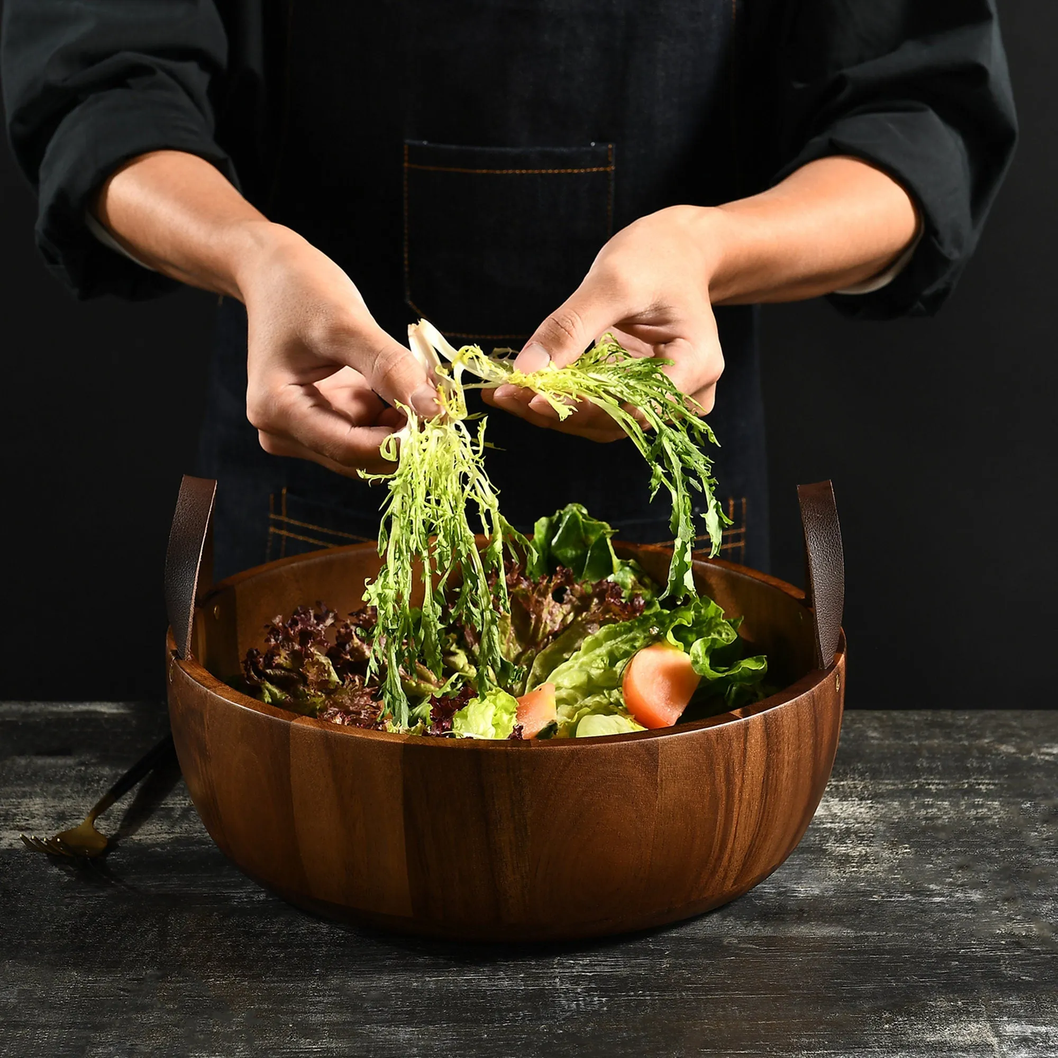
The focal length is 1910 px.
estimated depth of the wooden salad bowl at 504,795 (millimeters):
898
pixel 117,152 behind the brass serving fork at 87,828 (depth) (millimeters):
206
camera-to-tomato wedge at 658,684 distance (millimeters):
1041
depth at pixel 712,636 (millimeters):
1059
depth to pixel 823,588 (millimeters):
995
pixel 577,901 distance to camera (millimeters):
926
